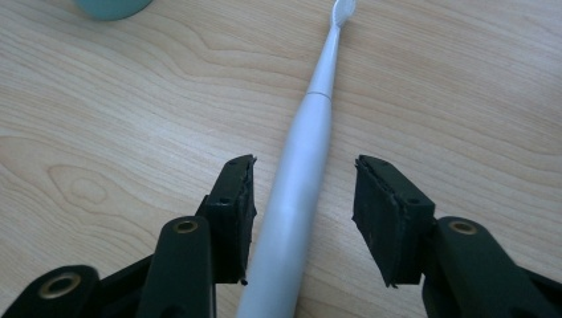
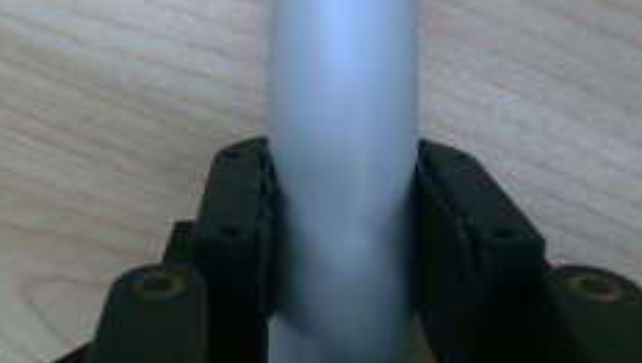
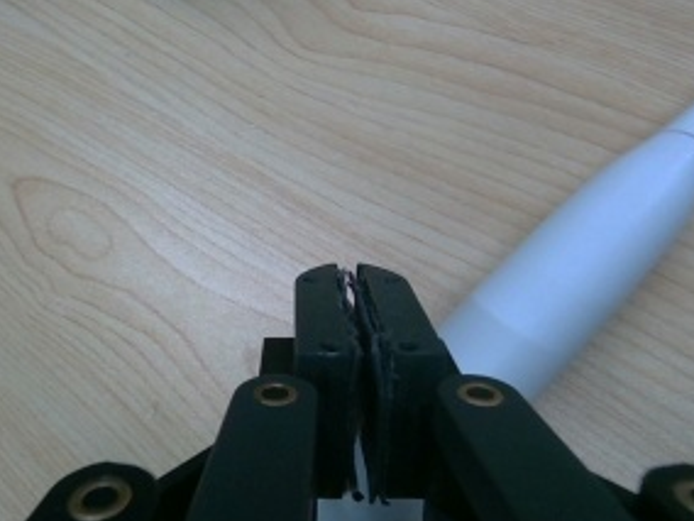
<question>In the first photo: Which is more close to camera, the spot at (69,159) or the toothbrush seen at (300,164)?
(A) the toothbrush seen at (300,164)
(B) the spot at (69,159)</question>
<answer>(A) the toothbrush seen at (300,164)</answer>
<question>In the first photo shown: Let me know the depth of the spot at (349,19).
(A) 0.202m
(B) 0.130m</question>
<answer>(A) 0.202m</answer>
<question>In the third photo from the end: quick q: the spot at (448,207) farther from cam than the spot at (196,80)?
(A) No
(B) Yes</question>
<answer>(A) No</answer>
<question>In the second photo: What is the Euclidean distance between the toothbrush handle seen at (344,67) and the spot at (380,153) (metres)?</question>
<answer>0.013m</answer>
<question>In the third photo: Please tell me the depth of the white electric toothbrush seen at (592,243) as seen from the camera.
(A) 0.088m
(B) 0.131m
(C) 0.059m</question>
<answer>(B) 0.131m</answer>
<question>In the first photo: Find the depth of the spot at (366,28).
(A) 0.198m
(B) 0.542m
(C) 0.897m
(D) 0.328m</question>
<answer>(A) 0.198m</answer>
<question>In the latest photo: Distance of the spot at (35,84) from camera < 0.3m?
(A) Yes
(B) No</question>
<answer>(A) Yes</answer>
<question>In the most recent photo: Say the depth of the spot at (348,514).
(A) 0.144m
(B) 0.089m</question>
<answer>(B) 0.089m</answer>
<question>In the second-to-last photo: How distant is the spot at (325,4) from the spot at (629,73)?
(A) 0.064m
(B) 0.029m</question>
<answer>(A) 0.064m</answer>
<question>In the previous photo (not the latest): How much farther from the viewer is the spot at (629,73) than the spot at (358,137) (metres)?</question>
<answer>0.029m</answer>
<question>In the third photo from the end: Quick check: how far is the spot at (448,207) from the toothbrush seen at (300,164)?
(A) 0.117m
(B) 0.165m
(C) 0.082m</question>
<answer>(C) 0.082m</answer>
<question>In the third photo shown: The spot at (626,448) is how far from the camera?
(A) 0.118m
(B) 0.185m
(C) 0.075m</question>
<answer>(A) 0.118m</answer>
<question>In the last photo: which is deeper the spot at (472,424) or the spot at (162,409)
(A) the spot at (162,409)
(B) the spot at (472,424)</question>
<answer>(A) the spot at (162,409)</answer>
